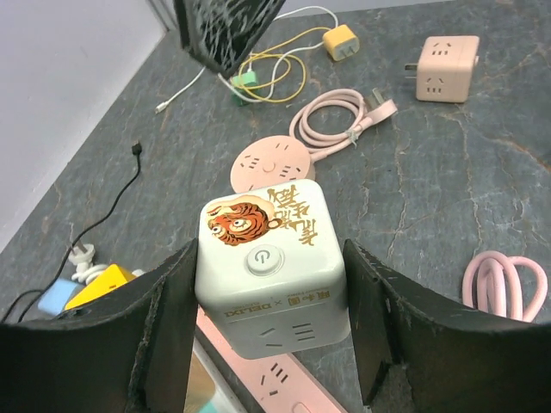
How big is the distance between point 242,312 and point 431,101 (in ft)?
1.303

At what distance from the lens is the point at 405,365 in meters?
0.079

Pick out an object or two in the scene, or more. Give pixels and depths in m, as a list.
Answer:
- white cube plug (267,258): 0.122 m

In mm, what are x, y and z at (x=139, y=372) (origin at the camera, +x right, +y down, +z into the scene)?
(-33, 38, 77)

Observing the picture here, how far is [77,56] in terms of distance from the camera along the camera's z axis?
24.23 inches

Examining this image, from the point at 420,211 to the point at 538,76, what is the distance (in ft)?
0.748

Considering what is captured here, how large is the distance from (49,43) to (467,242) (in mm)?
699

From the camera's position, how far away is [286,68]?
1.789ft

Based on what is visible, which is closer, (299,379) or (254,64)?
(299,379)

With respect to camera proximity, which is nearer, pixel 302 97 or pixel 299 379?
pixel 299 379

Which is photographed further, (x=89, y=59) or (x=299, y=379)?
(x=89, y=59)

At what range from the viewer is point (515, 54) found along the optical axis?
42.0 cm

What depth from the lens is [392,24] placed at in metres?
0.525

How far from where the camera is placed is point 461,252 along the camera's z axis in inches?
12.38

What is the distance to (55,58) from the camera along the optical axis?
581mm

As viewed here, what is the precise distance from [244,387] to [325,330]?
20.9 centimetres

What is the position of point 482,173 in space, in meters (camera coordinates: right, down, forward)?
(0.211, -0.036, 0.349)

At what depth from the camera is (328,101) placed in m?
0.463
